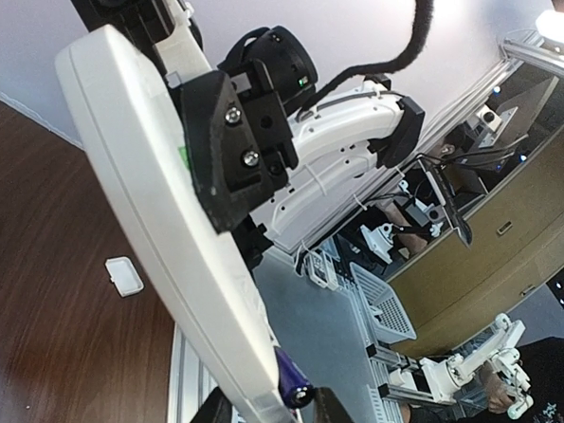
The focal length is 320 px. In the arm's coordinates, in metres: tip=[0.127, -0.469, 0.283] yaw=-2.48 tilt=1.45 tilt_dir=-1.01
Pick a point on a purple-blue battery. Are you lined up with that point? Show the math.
Purple-blue battery: at (297, 392)
Where the gripper would land if lowered vertically: (272, 400)
Offset right in the image ~ 0.003 m
Offset up in the image ~ 0.000 m
Image right, in the arm's axes = (cos(yaw), sin(yaw)) = (cos(-2.48), sin(-2.48)) = (-0.789, -0.614)
Image up, in the arm's axes = (-sin(yaw), cos(yaw)) = (0.614, -0.789)
Move = offset right * image right + offset up * image up = 0.003 * (-0.789, -0.614) + 0.000 * (0.614, -0.789) = (-0.002, -0.002) m
Goal = tip + move = (0.127, -0.469) + (-0.002, -0.002) = (0.125, -0.471) m
Distance to move = sqrt((-0.002)**2 + (-0.002)**2) = 0.003 m
Lined up (within 0.02 m)? 0.003 < 0.02, so yes
